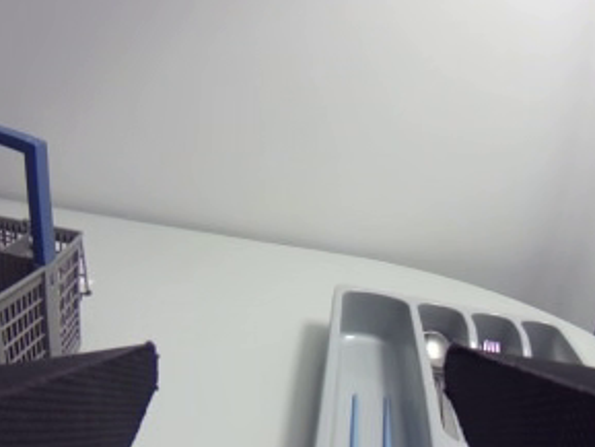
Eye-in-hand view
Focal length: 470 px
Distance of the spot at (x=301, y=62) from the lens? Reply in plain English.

It's about 73.9 cm away.

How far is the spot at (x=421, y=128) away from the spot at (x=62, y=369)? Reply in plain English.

It comes to 76.7 cm.

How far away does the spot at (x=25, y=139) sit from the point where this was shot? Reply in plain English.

The depth is 28.2 cm.

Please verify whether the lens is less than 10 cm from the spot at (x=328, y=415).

nope

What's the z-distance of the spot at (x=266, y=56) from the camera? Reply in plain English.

Roughly 73.7 cm from the viewpoint.

